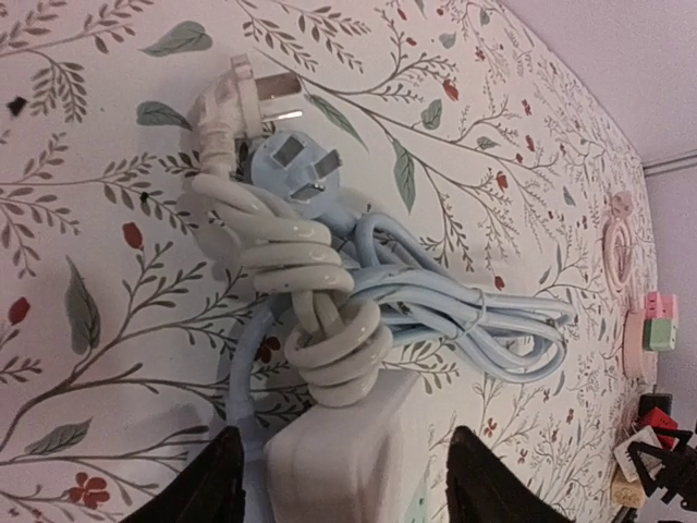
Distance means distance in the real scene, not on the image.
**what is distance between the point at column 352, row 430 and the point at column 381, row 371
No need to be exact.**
Approximately 4 centimeters

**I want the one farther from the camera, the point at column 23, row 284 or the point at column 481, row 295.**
The point at column 481, row 295

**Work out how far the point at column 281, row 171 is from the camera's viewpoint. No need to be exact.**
Approximately 13 centimeters

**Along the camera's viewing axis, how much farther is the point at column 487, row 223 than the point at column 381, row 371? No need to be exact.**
Approximately 10 centimeters

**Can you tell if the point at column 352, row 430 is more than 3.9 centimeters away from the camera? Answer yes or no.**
Yes

